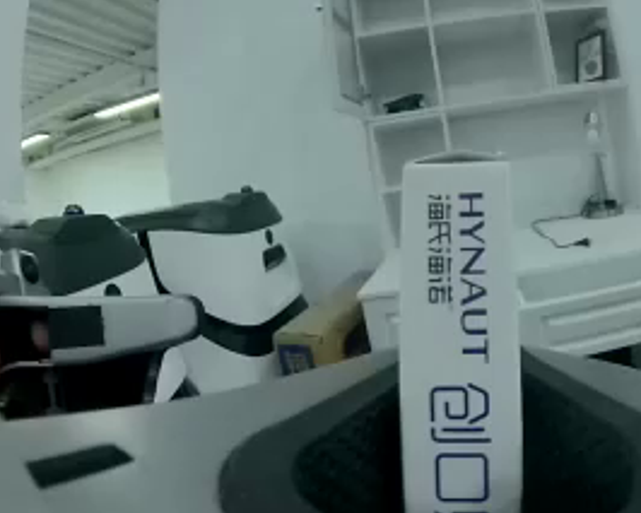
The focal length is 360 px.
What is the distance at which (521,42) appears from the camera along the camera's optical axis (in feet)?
3.685

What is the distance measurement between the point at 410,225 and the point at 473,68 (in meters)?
1.468

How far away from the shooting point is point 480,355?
0.079 m

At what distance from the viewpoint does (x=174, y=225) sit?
1.237 m

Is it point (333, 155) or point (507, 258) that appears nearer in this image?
point (507, 258)

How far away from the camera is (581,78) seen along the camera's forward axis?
0.972 m

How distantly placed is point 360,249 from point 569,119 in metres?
1.060

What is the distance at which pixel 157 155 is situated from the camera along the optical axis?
199.1 centimetres

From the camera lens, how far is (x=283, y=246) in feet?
4.667

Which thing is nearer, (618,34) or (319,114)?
(618,34)

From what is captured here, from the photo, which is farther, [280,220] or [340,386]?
[280,220]

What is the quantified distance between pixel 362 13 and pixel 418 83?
39.4 cm

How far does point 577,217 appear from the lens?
1.163 meters

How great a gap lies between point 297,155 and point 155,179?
0.893 meters

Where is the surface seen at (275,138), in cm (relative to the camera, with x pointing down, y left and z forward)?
(-51.1, 21.6, 163.9)

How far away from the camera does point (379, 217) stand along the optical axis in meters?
1.310

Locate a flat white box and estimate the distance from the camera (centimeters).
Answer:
[456, 254], 8.4 centimeters

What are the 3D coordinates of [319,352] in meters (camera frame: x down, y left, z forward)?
(0.255, 0.009, 1.023)
